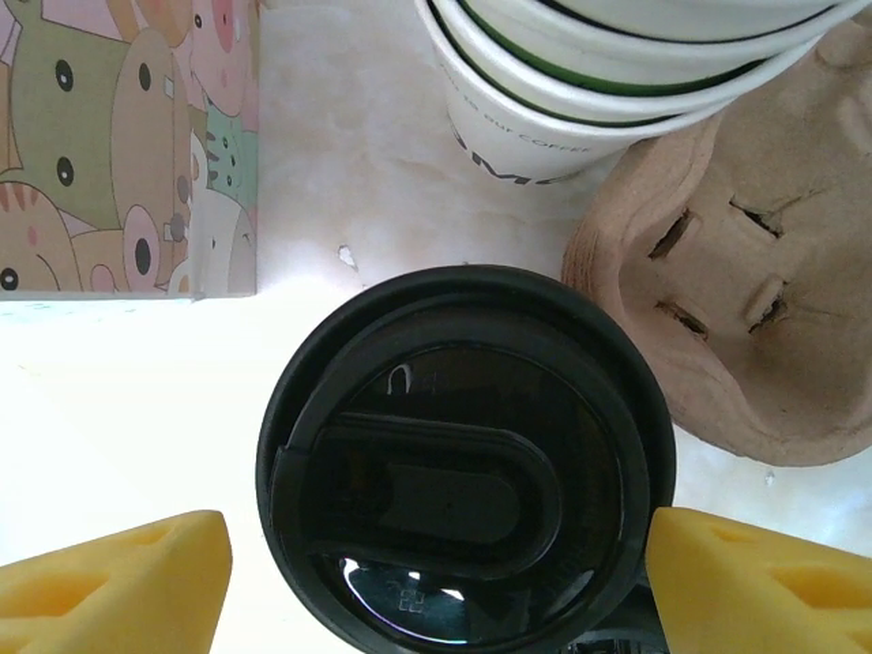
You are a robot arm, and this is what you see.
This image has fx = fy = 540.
Measured at the fingertips, my distance to the brown pulp carrier at [736, 300] is 5.8 inches.
